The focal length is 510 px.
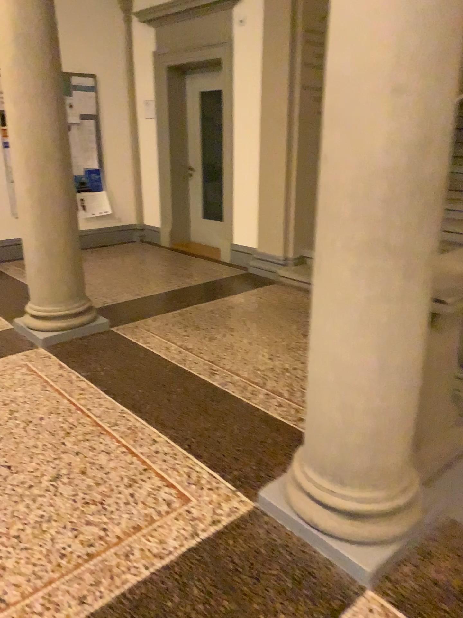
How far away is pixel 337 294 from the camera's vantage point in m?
1.63

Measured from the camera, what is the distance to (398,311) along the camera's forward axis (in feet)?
5.31

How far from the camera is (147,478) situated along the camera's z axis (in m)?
2.20

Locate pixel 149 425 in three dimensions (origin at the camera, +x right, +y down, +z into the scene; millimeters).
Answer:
(-408, 618, 2584)

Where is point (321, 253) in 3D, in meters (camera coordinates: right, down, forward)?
(0.29, -0.16, 1.65)

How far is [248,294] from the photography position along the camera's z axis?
181 inches

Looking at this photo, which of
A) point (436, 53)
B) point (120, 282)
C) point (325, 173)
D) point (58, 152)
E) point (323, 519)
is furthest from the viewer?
point (120, 282)

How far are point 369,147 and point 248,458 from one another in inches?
57.8

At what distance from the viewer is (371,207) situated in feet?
4.94

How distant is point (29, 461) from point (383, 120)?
203 centimetres

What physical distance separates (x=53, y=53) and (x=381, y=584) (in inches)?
136

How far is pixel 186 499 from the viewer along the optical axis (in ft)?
6.78

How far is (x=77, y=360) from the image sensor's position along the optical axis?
11.0ft

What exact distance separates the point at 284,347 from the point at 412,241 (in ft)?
6.60

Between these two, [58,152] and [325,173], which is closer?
[325,173]

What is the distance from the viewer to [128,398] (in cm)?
285

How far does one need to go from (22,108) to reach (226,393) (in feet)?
7.33

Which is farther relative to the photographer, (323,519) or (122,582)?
(323,519)

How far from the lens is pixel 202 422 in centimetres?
261

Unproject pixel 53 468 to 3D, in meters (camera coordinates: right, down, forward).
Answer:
(-0.79, 0.74, 2.27)

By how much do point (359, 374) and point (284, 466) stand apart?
80 cm

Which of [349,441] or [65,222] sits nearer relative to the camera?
[349,441]

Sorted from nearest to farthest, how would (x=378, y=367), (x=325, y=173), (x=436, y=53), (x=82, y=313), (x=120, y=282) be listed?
1. (x=436, y=53)
2. (x=325, y=173)
3. (x=378, y=367)
4. (x=82, y=313)
5. (x=120, y=282)
